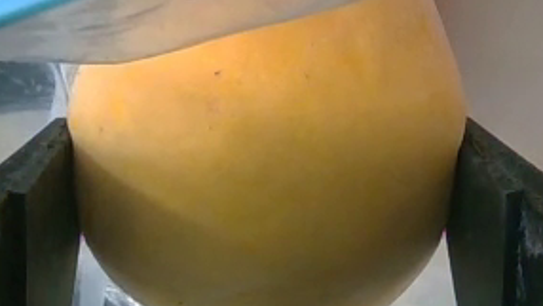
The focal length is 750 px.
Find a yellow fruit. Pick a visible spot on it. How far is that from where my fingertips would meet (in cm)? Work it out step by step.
Where the fingertips would meet: pixel (266, 131), depth ≈ 15.0 cm
Yellow fruit: pixel (266, 170), depth ≈ 11.4 cm
Ahead = object depth − fingertip depth = 11.4 − 15.0 = -3.6 cm
Right of the fingertips ≈ 0.0 cm
Down from the fingertips ≈ 0.2 cm
Total distance = √(ahead² + right² + down²) = √((-3.6)² + 0.0² + 0.2²) = 3.6 cm
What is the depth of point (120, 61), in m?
0.12
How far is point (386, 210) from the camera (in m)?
0.12
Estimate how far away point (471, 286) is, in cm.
11.6
